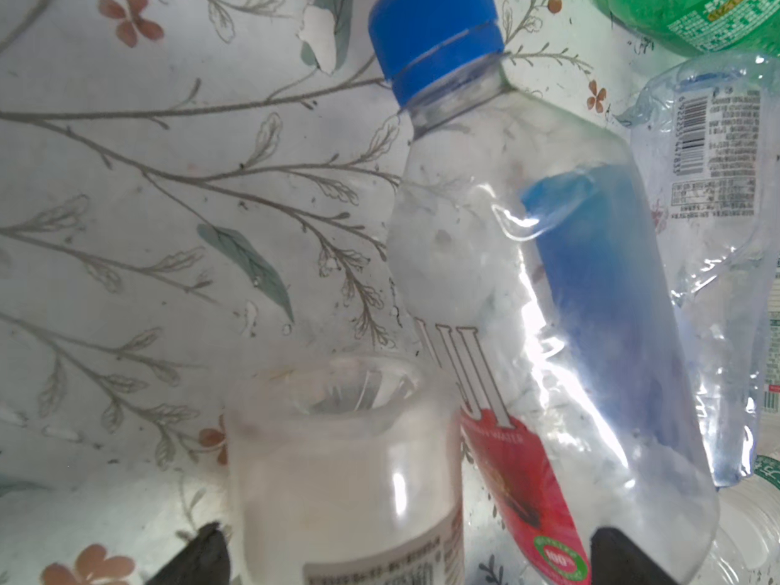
In this image, the blue-capped bottle located at x=523, y=258 sits on the gripper's right.
The horizontal offset in the image from the tool tip to the blue cap is 0.3 cm to the right.
The camera is separated from the blue cap by 9.6 cm.
The fingertips would come level with the blue-capped bottle located at x=523, y=258 after a forward move of 2.9 cm.
